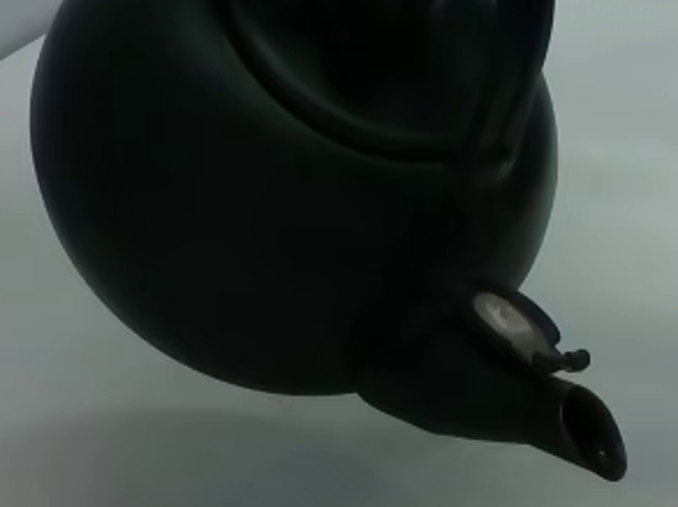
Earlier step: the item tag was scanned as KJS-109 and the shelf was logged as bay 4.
Operator: What's the range from the camera to the spot at <369, 450>?
Robot: Around 16.1 inches.
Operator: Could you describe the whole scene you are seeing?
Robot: A dark, nearly black kettle with a rounded body fills much of the view, and its top is cut off by the edge of the picture. Its spout points toward the lower right and has a lighter, metallic-looking piece on it. The background is plain pale grey with soft shading.
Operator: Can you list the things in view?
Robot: A dark kettle, a pale grey background
Operator: So is the spout at pixel <570, 420> further from the camera than 5 inches, would you say? Yes or no?
Robot: Yes.
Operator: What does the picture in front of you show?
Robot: It shows a close view of a dark, rounded kettle with a short spout, against a pale grey background.
Operator: How far does the camera sit from the spot at <17, 160>?
Robot: Around 23.1 inches.
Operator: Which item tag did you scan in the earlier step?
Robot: KJS-109
Operator: How far are the spout at pixel <570, 420> and the spot at <369, 450> from each other?
Robot: Around 5.1 inches.
